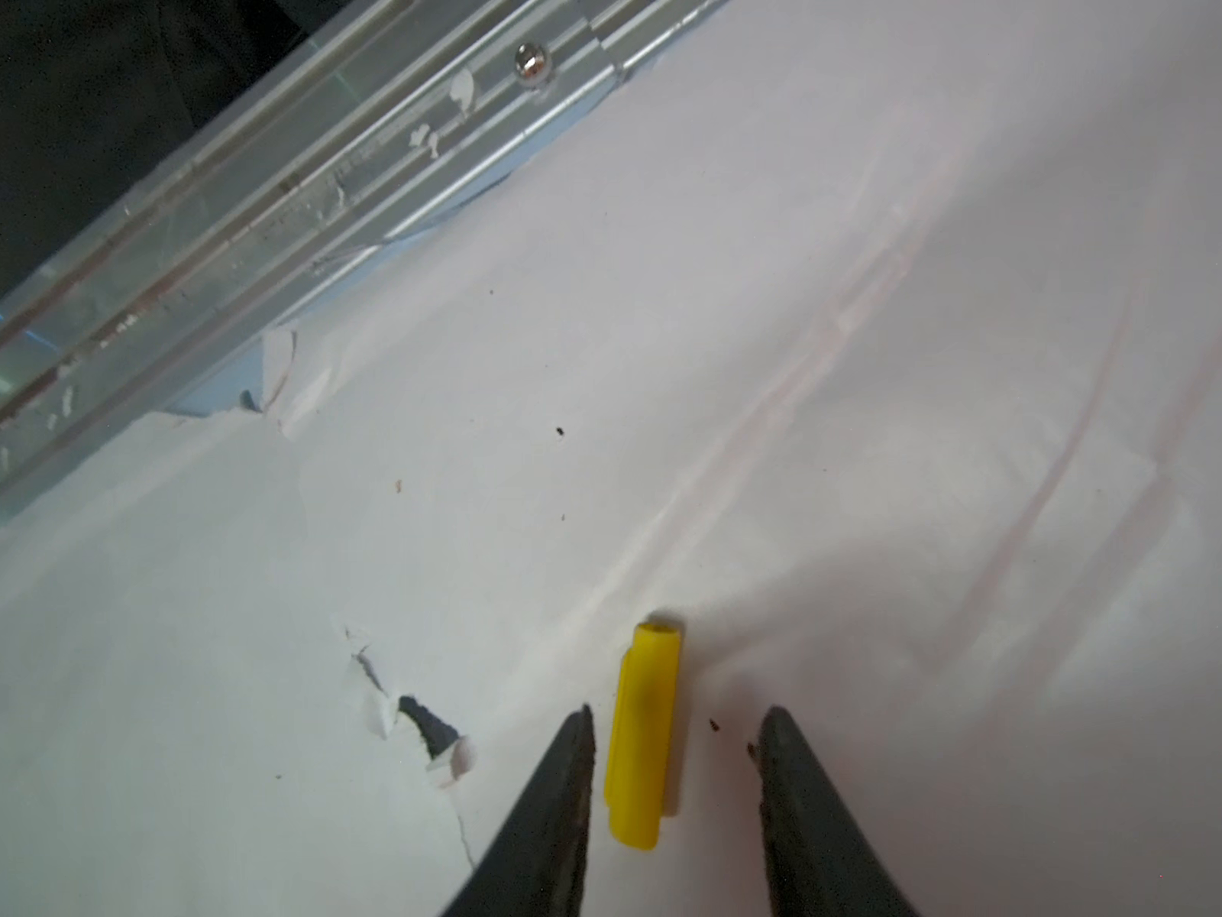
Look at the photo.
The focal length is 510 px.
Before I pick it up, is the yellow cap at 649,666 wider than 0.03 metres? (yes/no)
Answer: No.
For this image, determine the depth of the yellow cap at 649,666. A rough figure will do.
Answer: It's 12 centimetres away.
